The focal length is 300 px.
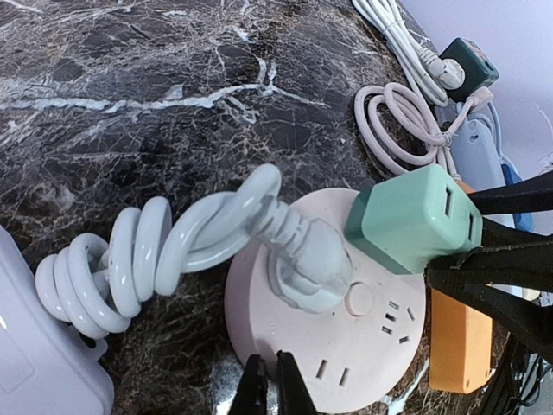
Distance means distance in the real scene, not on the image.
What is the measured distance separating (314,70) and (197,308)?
17.4 centimetres

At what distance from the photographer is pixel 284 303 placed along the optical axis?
0.101 meters

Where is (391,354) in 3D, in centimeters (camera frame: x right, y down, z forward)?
(5.6, 6.7, 11.7)

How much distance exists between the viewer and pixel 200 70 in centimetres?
15.1

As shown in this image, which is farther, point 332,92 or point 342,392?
point 332,92

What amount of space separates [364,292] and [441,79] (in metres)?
0.260

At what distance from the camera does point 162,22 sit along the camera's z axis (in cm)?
14.8

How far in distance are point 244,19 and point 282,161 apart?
0.374 feet

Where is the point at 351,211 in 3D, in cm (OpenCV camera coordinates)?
(3.5, 0.1, 12.3)

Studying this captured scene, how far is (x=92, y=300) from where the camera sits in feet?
0.235

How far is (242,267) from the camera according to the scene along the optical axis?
10.9 cm

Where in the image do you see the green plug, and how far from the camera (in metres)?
(415, 217), 0.091 metres

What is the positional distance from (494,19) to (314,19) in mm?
390

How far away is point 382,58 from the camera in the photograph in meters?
0.261

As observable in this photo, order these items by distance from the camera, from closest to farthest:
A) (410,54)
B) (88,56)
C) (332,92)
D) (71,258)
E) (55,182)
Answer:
(71,258), (55,182), (88,56), (332,92), (410,54)

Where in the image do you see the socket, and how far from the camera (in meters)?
(371, 364), 0.111 meters

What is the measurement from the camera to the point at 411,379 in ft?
0.525

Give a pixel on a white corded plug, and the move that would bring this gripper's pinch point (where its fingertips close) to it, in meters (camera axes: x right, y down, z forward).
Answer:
[302, 260], offset (0.008, -0.039, -0.005)

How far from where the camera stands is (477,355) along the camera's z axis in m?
0.156

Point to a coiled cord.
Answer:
(130, 269)

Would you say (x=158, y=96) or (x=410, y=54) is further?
(x=410, y=54)
